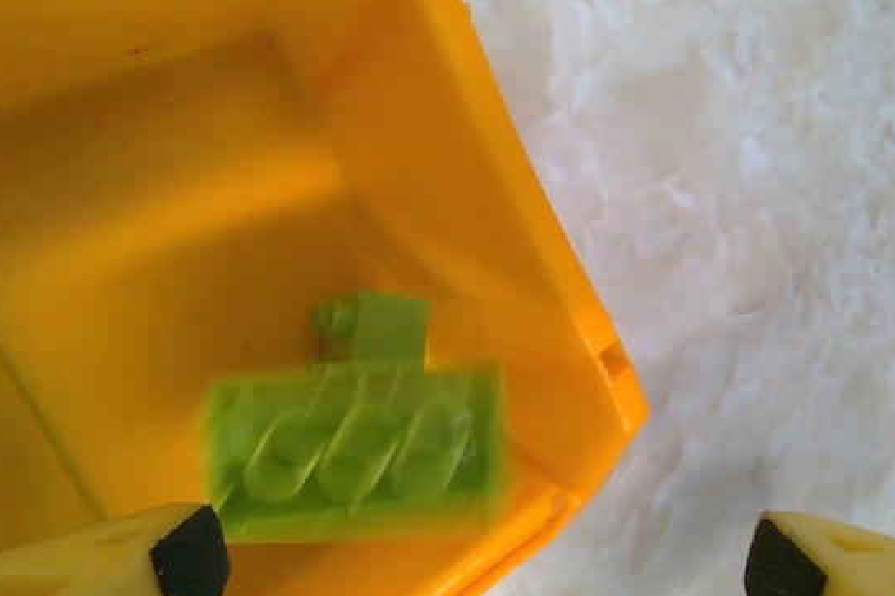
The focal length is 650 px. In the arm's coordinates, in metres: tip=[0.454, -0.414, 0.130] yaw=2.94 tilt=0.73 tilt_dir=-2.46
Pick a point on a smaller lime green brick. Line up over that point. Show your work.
Smaller lime green brick: at (371, 325)
Going straight down, the gripper lands at: (382, 490)
Offset right in the image ≈ 0.008 m
Offset up in the image ≈ 0.034 m
Image right, in the arm's axes = (cos(yaw), sin(yaw)) = (cos(2.94), sin(2.94)) = (-0.980, 0.200)
Image up, in the arm's axes = (-sin(yaw), cos(yaw)) = (-0.200, -0.980)
Move = offset right × image right + offset up × image up = 0.008 × (-0.980, 0.200) + 0.034 × (-0.200, -0.980) = (-0.015, -0.032) m
New position = tip + move = (0.454, -0.414) + (-0.015, -0.032) = (0.439, -0.446) m
Length of the move = √((-0.015)² + (-0.032)²) = 0.035 m
Lined up already (within 0.02 m)? 0.035 ≥ 0.02, so no
